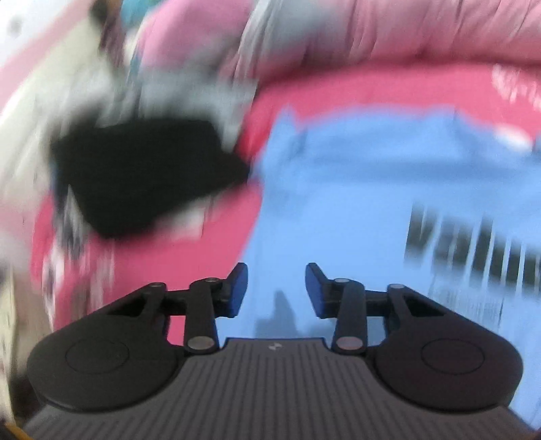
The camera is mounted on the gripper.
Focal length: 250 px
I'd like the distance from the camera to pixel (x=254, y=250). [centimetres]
Approximately 19 cm.
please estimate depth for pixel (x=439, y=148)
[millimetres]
That's 162 mm.
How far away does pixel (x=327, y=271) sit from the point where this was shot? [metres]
About 0.16 m.
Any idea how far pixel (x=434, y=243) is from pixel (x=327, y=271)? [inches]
approx 3 in
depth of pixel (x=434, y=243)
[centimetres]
The depth is 14 cm.
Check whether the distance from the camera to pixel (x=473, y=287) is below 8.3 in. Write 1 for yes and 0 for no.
1
